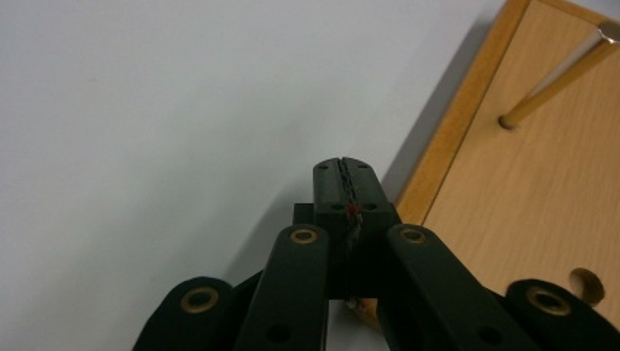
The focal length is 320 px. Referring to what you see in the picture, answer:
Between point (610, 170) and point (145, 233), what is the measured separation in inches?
6.60

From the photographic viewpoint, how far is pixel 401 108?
0.144 metres

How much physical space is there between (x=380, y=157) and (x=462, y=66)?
70 millimetres

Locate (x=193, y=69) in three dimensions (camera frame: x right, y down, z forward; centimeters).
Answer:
(-5.4, -4.9, 14.7)

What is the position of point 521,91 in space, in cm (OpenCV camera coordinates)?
(8.3, -3.3, 12.4)

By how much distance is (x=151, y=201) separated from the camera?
0.120 metres

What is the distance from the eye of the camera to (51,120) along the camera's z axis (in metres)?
0.132

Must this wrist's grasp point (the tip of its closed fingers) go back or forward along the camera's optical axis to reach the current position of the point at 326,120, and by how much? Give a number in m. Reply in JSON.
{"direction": "forward", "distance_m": 0.026}

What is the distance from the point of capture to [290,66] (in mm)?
151

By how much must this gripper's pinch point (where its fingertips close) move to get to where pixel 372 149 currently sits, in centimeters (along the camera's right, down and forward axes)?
(1.7, -1.8, 2.1)

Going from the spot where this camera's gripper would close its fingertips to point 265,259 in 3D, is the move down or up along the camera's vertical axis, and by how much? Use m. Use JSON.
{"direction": "down", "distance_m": 0.022}

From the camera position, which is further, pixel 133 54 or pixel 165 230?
pixel 133 54

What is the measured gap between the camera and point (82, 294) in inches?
4.14

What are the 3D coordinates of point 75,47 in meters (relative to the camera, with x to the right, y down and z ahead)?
(-0.111, -0.061, 0.149)

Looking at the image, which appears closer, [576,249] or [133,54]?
[576,249]

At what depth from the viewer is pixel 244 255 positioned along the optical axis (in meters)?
0.113

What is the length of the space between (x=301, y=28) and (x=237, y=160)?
80 millimetres

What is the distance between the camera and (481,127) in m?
0.116

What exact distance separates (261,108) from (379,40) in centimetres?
7.3

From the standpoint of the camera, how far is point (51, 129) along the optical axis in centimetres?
13.0

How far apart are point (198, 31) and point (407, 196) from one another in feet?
0.424

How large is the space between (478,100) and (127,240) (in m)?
0.141

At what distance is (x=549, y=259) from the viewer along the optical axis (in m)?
0.097

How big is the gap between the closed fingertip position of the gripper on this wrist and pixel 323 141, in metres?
0.031

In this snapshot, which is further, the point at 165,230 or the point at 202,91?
the point at 202,91
